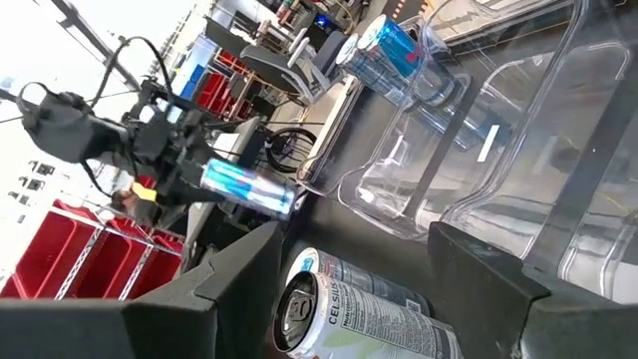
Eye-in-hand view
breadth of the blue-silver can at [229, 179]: 5.3 cm
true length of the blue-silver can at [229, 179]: 14.2 cm
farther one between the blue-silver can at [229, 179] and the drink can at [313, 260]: the blue-silver can
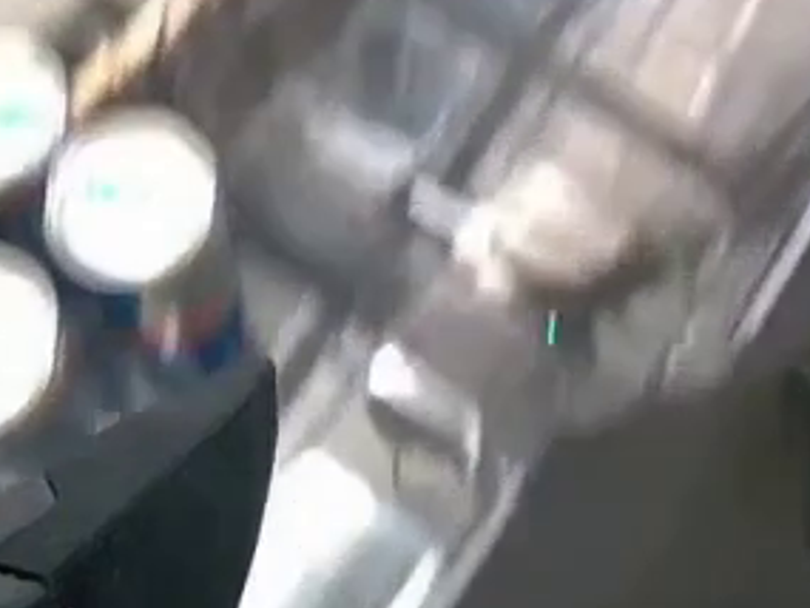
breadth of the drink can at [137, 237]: 5.2 cm
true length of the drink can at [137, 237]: 8.6 cm
